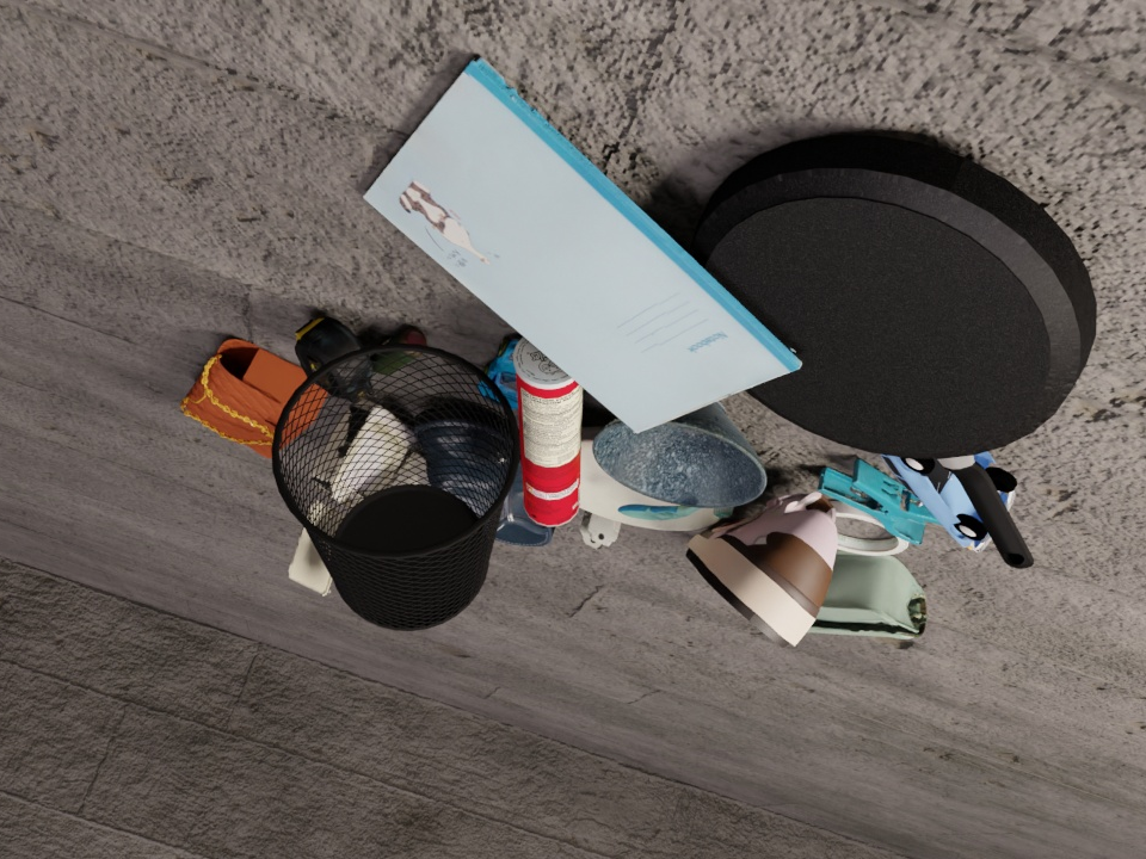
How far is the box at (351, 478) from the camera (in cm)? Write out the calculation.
Opposite edges: (397, 416), (302, 585)
Actual span across the line of sight: about 18.7 cm
Apparent span = sqrt((397 - 302)^2 + (585 - 416)^2) = 194 px
Focal length: about 1100 px
Distance from the camera = focal length * actual span / apparent span = 1100 * 18.7 / 194 = 106.0 cm
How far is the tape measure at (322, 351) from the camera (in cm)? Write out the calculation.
Opposite edges: (301, 327), (369, 388)
Actual span across the line of sight: about 7.7 cm
Apparent span = sqrt((369 - 301)^2 + (388 - 327)^2) = 91 px
Distance from the camera = focal length * actual span / apparent span = 1100 * 7.7 / 91 = 93.1 cm
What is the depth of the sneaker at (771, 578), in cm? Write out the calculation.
Opposite edges: (791, 495), (791, 646)
Actual span across the line of sight: about 13.5 cm
Apparent span = 646 - 495 = 151 px
Distance from the camera = focal length * actual span / apparent span = 1100 * 13.5 / 151 = 98.3 cm
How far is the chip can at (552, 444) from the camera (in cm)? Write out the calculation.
Opposite edges: (535, 345), (548, 527)
Actual span across the line of sight: about 14.6 cm
Apparent span = sqrt((548 - 535)^2 + (527 - 345)^2) = 182 px
Distance from the camera = focal length * actual span / apparent span = 1100 * 14.6 / 182 = 88.2 cm
